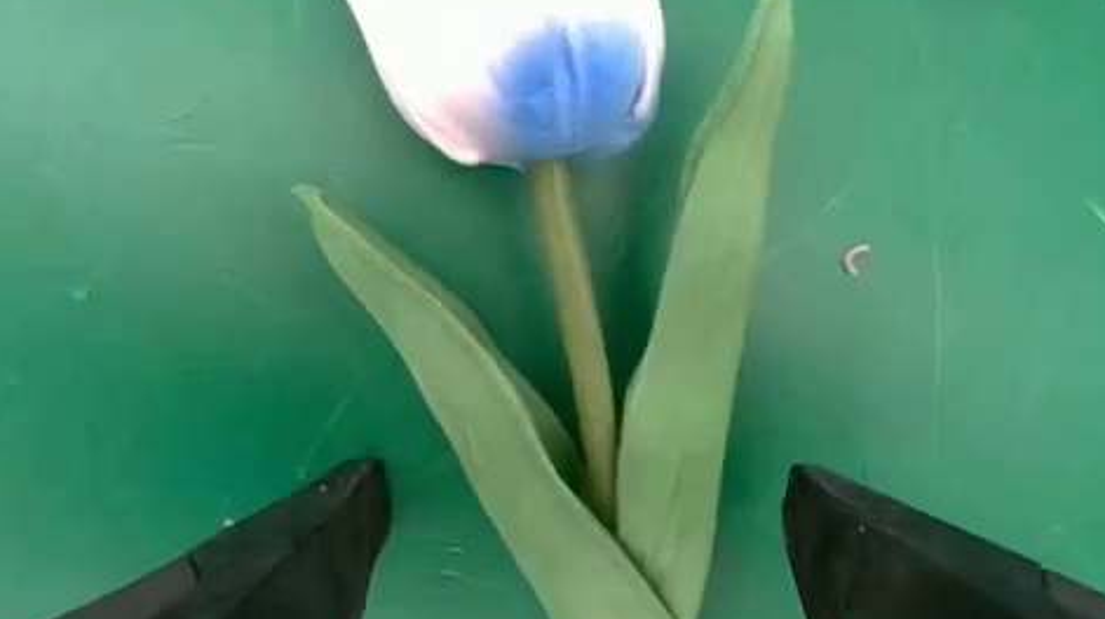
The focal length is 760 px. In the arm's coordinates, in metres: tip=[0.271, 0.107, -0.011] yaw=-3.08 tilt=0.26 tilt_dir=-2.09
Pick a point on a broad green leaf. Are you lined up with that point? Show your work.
Broad green leaf: at (550, 425)
Going straight down, the gripper lands at: (555, 495)
Error right in the picture ~ -0.002 m
Error up in the picture ~ 0.012 m
Picture right, in the arm's axes = (cos(yaw), sin(yaw)) = (cos(-3.08), sin(-3.08)) = (-0.998, -0.062)
Picture up, in the arm's axes = (-sin(yaw), cos(yaw)) = (0.062, -0.998)
Move = error right * picture right + error up * picture up = -0.002 * (-0.998, -0.062) + 0.012 * (0.062, -0.998) = (0.003, -0.012) m
New position = tip + move = (0.271, 0.107) + (0.003, -0.012) = (0.274, 0.095) m
Distance to move = sqrt(0.003**2 + (-0.012)**2) = 0.012 m
Lined up (within 0.02 m)? 0.012 < 0.02, so yes
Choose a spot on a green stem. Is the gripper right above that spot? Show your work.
Green stem: at (568, 273)
Going straight down, the gripper lands at: (555, 495)
Error right in the picture ~ -0.001 m
Error up in the picture ~ 0.032 m
Picture right, in the arm's axes = (cos(yaw), sin(yaw)) = (cos(-3.08), sin(-3.08)) = (-0.998, -0.062)
Picture up, in the arm's axes = (-sin(yaw), cos(yaw)) = (0.062, -0.998)
Move = error right * picture right + error up * picture up = -0.001 * (-0.998, -0.062) + 0.032 * (0.062, -0.998) = (0.003, -0.032) m
New position = tip + move = (0.271, 0.107) + (0.003, -0.032) = (0.274, 0.075) m
Distance to move = sqrt(0.003**2 + (-0.032)**2) = 0.032 m
Lined up (within 0.02 m)? 0.032 >= 0.02, so no
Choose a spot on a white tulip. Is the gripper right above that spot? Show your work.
White tulip: at (512, 31)
Going straight down, the gripper lands at: (555, 495)
Error right in the picture ~ -0.010 m
Error up in the picture ~ 0.058 m
Picture right, in the arm's axes = (cos(yaw), sin(yaw)) = (cos(-3.08), sin(-3.08)) = (-0.998, -0.062)
Picture up, in the arm's axes = (-sin(yaw), cos(yaw)) = (0.062, -0.998)
Move = error right * picture right + error up * picture up = -0.010 * (-0.998, -0.062) + 0.058 * (0.062, -0.998) = (0.014, -0.057) m
New position = tip + move = (0.271, 0.107) + (0.014, -0.057) = (0.285, 0.050) m
Distance to move = sqrt(0.014**2 + (-0.057)**2) = 0.059 m
Lined up (within 0.02 m)? 0.059 >= 0.02, so no
